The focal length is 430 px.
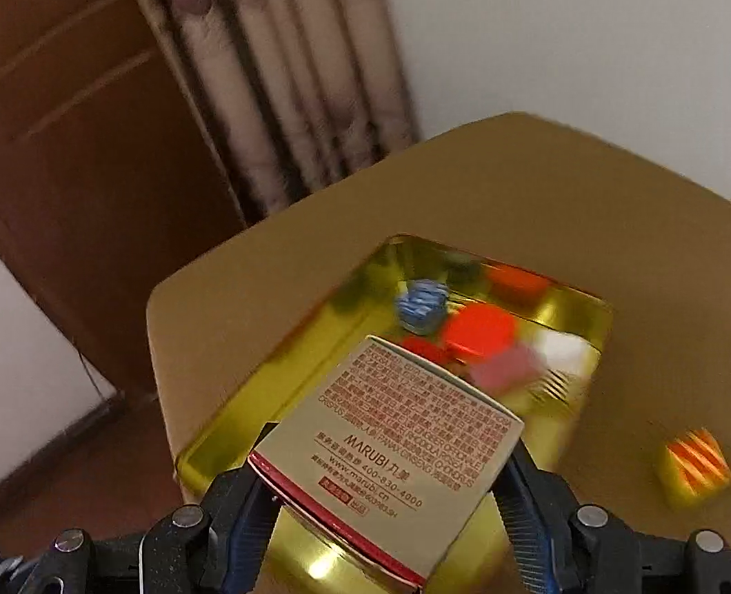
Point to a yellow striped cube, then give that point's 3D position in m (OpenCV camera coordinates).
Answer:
(696, 466), at (0.195, 0.096, 0.181)

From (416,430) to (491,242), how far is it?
32.9cm

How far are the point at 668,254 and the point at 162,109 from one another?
36.12 inches

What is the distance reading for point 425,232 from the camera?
0.430m

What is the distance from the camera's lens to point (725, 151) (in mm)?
323

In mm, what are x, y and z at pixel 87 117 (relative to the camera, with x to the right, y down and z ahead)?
(-585, -389, 702)

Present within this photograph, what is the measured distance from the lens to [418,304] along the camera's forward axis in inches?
12.61

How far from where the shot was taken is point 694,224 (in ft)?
1.136

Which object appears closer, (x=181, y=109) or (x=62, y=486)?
(x=181, y=109)

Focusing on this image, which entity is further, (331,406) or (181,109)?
(181,109)

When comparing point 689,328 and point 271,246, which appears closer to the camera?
point 689,328

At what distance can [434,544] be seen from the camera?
0.077 m

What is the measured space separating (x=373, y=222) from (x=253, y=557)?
16.23 inches

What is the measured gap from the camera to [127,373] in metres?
1.041

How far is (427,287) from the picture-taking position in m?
0.332

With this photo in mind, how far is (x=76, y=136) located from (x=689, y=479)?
41.89 inches

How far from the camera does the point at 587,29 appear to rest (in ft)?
1.324

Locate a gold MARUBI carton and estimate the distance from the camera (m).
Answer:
(392, 450), 0.093 m

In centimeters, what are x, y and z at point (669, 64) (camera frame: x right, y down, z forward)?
(32.9, -27.1, 33.3)
